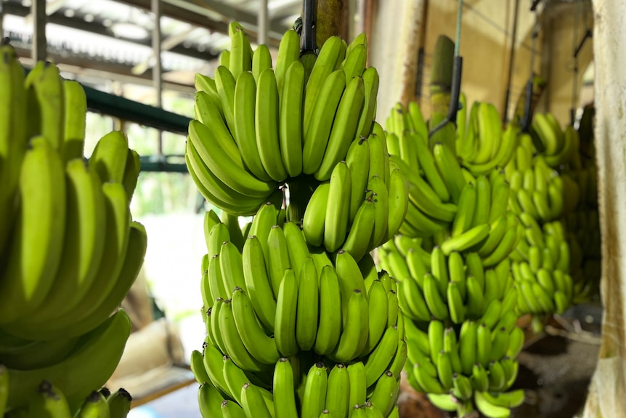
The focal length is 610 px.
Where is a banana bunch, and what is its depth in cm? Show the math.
Location: (279, 118)
Edge pixels: (189, 170), (372, 67)
Span in the image = √((372 − 189)² + (170 − 67)²) = 210 px
Actual span ≈ 35.5 cm
Depth = focal length × actual span ÷ span in the image = 610 × 35.5 ÷ 210 = 103.1 cm
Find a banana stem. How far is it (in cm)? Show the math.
Location: (299, 196)
Edge pixels: (292, 221), (306, 176)
Span in the image = √((306 − 292)² + (221 − 176)²) = 47 px
Actual span ≈ 8.4 cm
Depth = focal length × actual span ÷ span in the image = 610 × 8.4 ÷ 47 = 109.0 cm
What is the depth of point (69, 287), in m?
0.680
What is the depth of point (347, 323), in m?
0.979
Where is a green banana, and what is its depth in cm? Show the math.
Location: (78, 360)
Edge pixels: (7, 405), (129, 334)
Span in the image = √((129 − 7)² + (405 − 334)²) = 141 px
Actual span ≈ 17.4 cm
Depth = focal length × actual span ÷ span in the image = 610 × 17.4 ÷ 141 = 75.3 cm
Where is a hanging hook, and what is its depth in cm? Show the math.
Location: (530, 78)
Edge pixels: (524, 131), (537, 1)
Span in the image = √((537 − 524)² + (131 − 1)²) = 131 px
Actual span ≈ 43.4 cm
Depth = focal length × actual span ÷ span in the image = 610 × 43.4 ÷ 131 = 202.1 cm
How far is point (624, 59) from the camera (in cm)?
154.9
